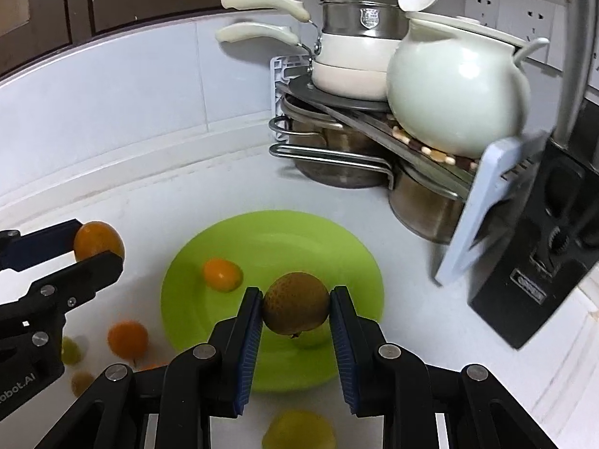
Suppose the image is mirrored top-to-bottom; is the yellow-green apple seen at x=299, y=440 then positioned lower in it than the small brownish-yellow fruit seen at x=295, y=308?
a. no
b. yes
a
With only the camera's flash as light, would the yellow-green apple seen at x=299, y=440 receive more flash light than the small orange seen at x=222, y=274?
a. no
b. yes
b
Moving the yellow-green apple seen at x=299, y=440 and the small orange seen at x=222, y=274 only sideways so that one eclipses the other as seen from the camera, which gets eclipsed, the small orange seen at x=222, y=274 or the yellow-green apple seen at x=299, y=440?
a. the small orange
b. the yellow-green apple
a
